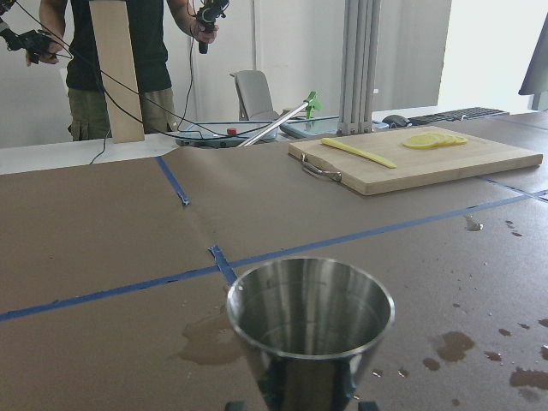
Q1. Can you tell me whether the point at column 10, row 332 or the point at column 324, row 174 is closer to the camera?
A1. The point at column 10, row 332

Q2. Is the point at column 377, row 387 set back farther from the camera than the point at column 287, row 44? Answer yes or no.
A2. No

